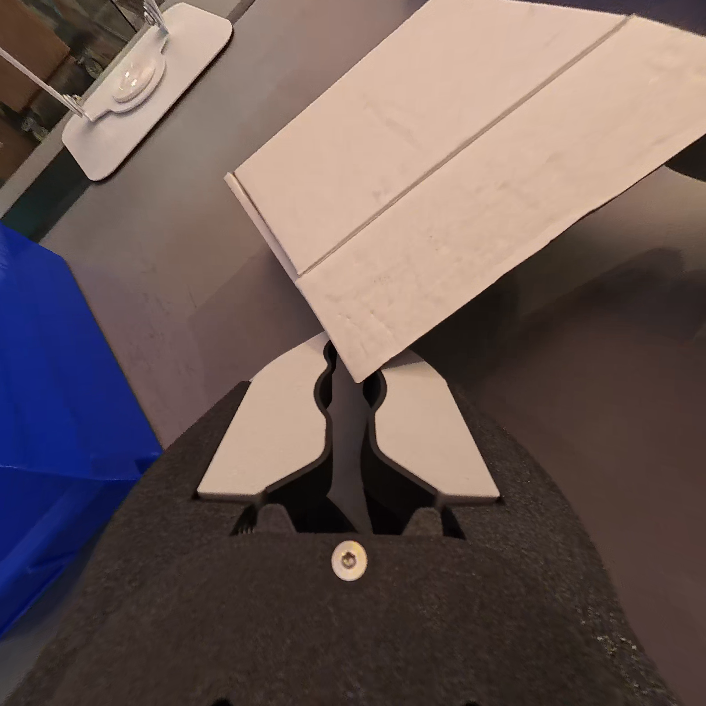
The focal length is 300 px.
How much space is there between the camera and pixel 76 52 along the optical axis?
2.070 m

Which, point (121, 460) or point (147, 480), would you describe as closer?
point (147, 480)

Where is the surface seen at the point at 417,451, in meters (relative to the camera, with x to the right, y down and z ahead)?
(0.016, 0.024, 0.073)

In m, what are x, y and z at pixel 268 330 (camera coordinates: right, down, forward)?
(-0.057, -0.016, 0.201)

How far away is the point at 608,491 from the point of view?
0.406ft

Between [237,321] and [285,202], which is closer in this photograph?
[285,202]

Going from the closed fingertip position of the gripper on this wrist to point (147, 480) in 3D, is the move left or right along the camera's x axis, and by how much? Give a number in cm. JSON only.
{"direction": "left", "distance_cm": 4.4}

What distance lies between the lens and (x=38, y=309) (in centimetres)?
21.0

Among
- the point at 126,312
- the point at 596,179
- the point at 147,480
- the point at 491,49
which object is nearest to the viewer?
the point at 147,480

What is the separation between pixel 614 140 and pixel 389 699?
0.474 feet

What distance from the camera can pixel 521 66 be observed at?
10.9 centimetres

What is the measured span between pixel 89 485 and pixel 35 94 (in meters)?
3.156

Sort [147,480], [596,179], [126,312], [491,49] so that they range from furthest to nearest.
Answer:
[126,312] > [491,49] > [596,179] > [147,480]

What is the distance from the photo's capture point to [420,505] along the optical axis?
65 millimetres

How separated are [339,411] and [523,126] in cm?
14.7

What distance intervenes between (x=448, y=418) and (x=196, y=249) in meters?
0.247

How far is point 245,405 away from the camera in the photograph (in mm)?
85

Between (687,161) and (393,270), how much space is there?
0.110 meters

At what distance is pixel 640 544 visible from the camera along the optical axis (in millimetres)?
116

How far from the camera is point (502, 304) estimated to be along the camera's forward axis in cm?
15.7

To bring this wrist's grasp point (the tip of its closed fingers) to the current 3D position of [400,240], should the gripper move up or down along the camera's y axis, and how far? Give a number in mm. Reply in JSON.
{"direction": "up", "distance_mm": 32}

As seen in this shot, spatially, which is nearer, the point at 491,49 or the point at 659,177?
the point at 491,49

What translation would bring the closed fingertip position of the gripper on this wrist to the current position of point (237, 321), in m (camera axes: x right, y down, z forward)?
(-0.081, -0.014, 0.068)

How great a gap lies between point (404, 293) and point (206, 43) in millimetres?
417

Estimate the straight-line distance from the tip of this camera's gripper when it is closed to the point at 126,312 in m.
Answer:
0.223

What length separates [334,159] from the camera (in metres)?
0.128

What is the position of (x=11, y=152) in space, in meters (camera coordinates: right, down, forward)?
(-2.425, -1.424, 2.106)
